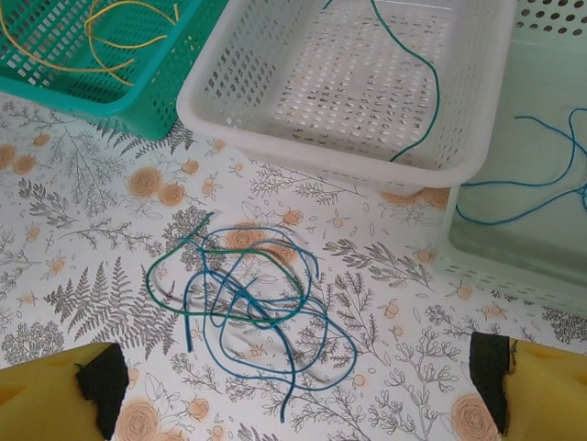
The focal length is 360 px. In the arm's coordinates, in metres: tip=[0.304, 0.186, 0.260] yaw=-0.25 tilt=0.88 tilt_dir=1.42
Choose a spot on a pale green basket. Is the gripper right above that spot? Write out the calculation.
Pale green basket: pixel (530, 257)
Going straight down, the gripper lands at: (334, 377)
Error right in the image ~ 0.189 m
Error up in the image ~ 0.097 m
Image right, in the arm's axes = (cos(yaw), sin(yaw)) = (cos(-0.25), sin(-0.25)) = (0.969, -0.247)
Image up, in the arm's axes = (-sin(yaw), cos(yaw)) = (0.247, 0.969)
Move = error right * image right + error up * image up = 0.189 * (0.969, -0.247) + 0.097 * (0.247, 0.969) = (0.207, 0.047) m
Target = tip + move = (0.304, 0.186) + (0.207, 0.047) = (0.511, 0.233) m
Length of the move = sqrt(0.207**2 + 0.047**2) = 0.212 m
Lined up (within 0.02 m)? 0.212 >= 0.02, so no
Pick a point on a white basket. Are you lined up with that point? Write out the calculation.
White basket: pixel (306, 86)
Going straight down, the gripper lands at: (334, 377)
Error right in the image ~ -0.012 m
Error up in the image ~ 0.325 m
Image right, in the arm's axes = (cos(yaw), sin(yaw)) = (cos(-0.25), sin(-0.25)) = (0.969, -0.247)
Image up, in the arm's axes = (-sin(yaw), cos(yaw)) = (0.247, 0.969)
Move = error right * image right + error up * image up = -0.012 * (0.969, -0.247) + 0.325 * (0.247, 0.969) = (0.069, 0.318) m
Target = tip + move = (0.304, 0.186) + (0.069, 0.318) = (0.373, 0.504) m
Length of the move = sqrt(0.069**2 + 0.318**2) = 0.325 m
Lined up (within 0.02 m)? 0.325 >= 0.02, so no
